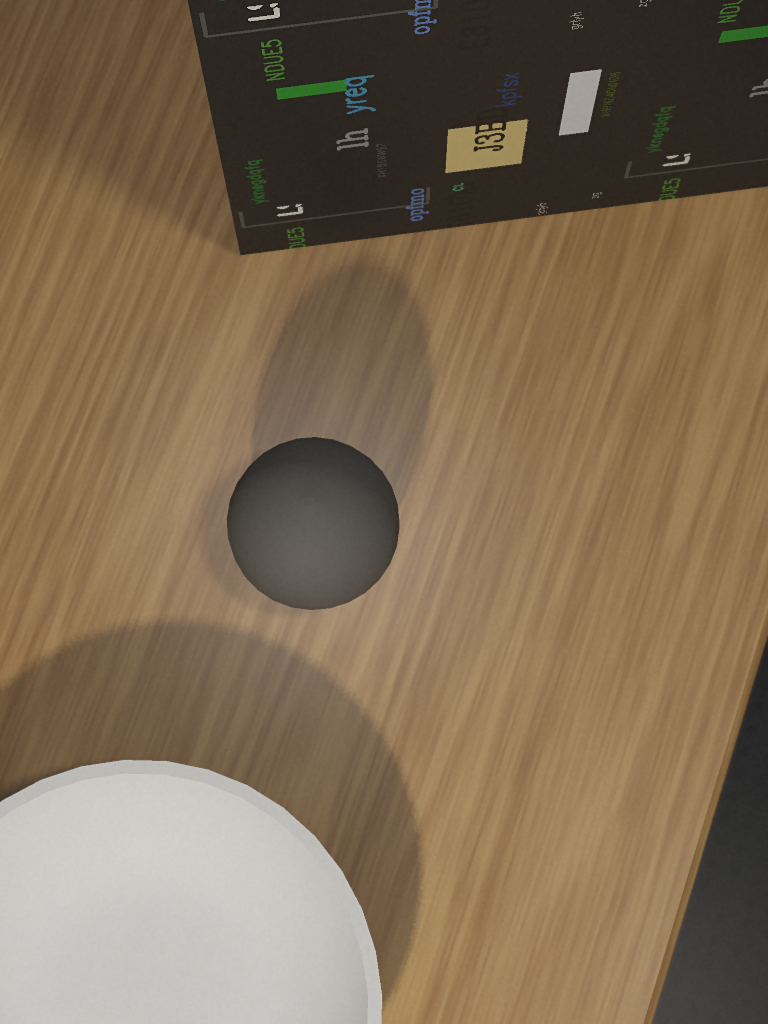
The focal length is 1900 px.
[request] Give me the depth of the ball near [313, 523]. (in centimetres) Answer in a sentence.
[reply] In this image, the depth of the ball near [313, 523] is roughly 41.9 cm.
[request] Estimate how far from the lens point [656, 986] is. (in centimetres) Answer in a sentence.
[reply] Seen from the camera, point [656, 986] lies at a depth of 43.2 cm.
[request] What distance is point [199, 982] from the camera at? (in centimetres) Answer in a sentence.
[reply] Point [199, 982] appears at a camera distance of 42.9 cm.
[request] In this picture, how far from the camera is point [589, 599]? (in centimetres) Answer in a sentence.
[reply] The z-distance from the camera to point [589, 599] is 45.4 cm.
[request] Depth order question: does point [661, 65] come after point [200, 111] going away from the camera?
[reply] No.
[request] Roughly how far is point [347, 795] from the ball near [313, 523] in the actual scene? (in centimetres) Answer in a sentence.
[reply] The real-world distance between point [347, 795] and the ball near [313, 523] is approximately 6.8 cm.
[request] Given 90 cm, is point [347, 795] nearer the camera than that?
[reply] Yes.
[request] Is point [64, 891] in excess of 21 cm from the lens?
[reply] Yes.
